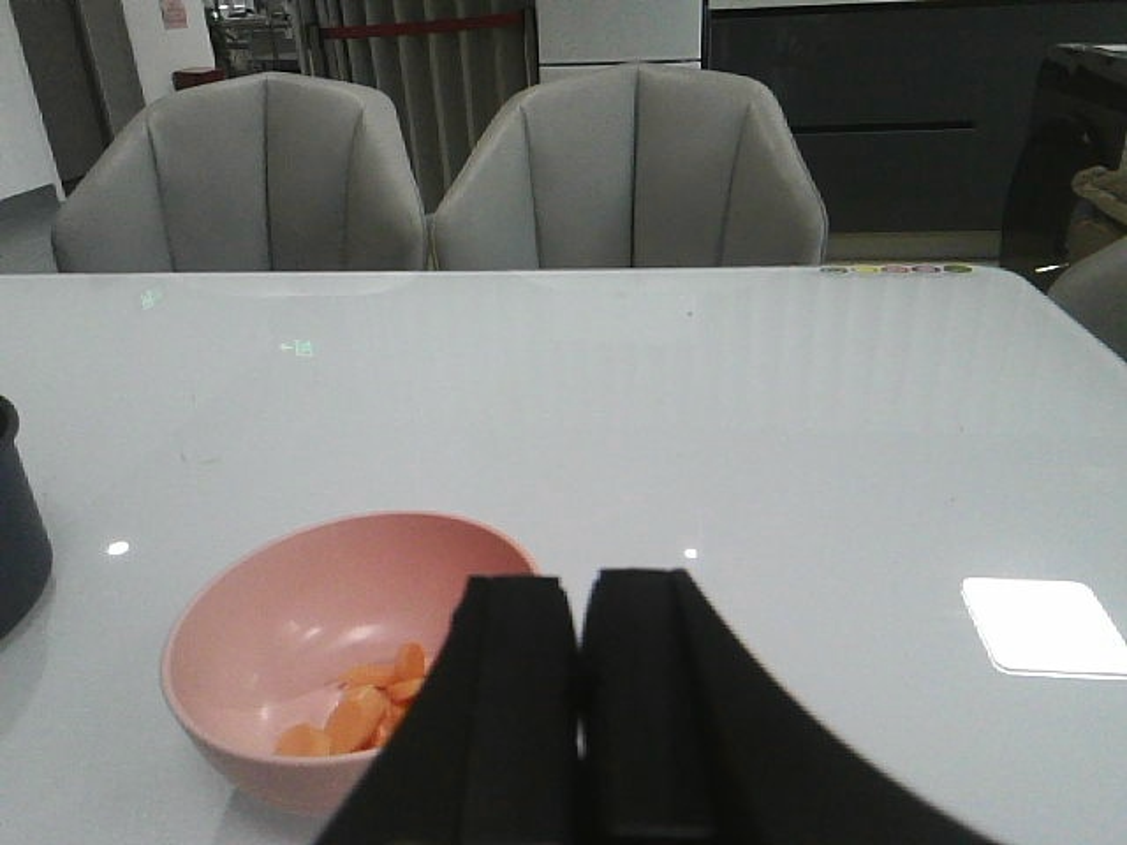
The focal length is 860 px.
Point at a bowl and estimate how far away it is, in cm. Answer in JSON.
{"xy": [326, 599], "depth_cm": 37.8}
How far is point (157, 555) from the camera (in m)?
0.457
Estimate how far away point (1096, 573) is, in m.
0.418
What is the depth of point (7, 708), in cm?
36.3
